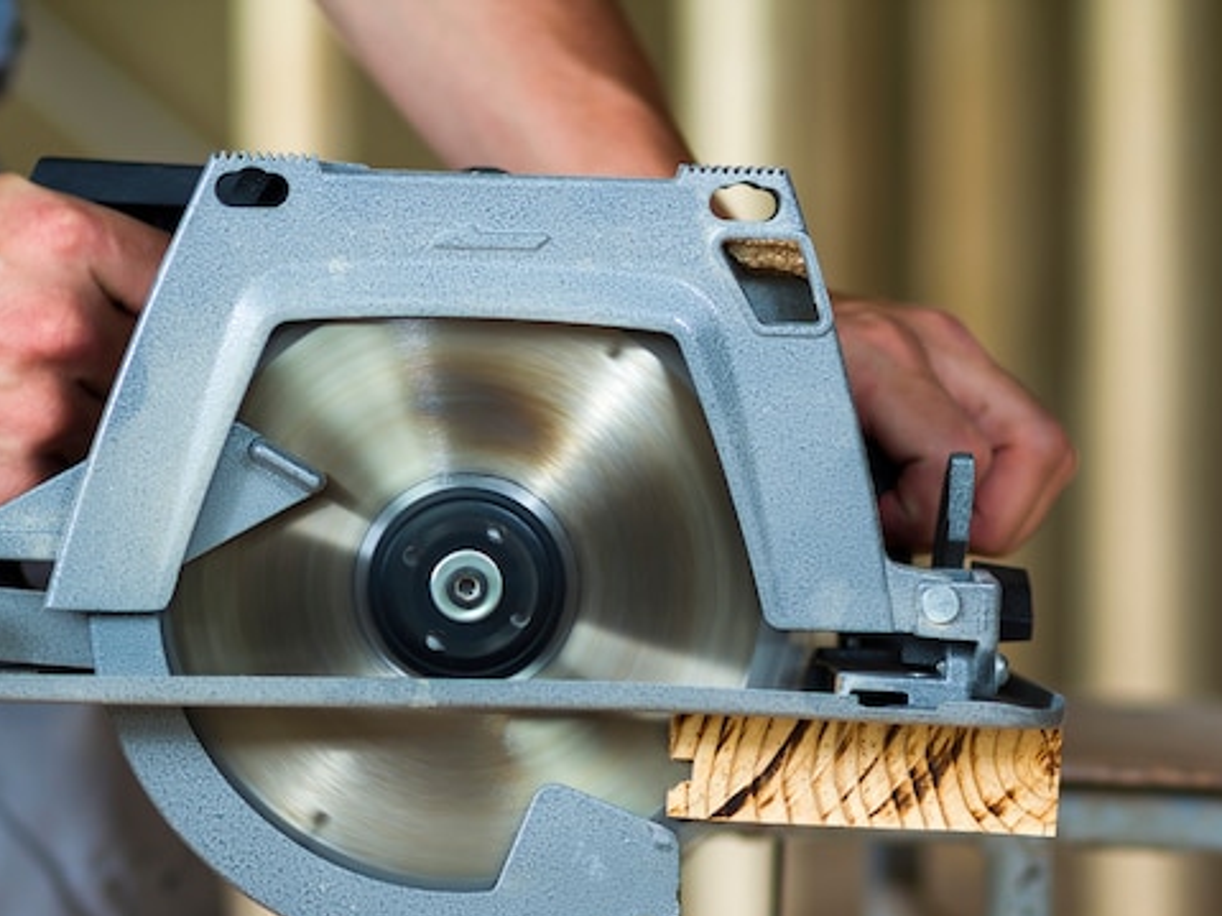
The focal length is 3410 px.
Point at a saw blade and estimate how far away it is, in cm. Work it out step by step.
Position in the image: (465, 580)
Edges: (281, 825), (654, 340)
Size in pixels = √((654 − 281)² + (825 − 340)²) = 612 px
Actual size ≈ 17.3 cm
Distance = focal length × actual size / size in pixels = 3410 × 17.3 / 612 = 96.4 cm
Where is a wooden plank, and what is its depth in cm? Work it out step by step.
Position in the image: (868, 774)
Edges: (674, 759), (1057, 784)
Size in pixels = √((1057 − 674)² + (784 − 759)²) = 384 px
Actual size ≈ 10.6 cm
Distance = focal length × actual size / size in pixels = 3410 × 10.6 / 384 = 94.1 cm
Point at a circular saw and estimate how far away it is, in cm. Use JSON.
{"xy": [450, 554], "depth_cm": 96.2}
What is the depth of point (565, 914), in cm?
95.4
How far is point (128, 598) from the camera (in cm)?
94.3
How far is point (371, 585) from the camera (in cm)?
96.9
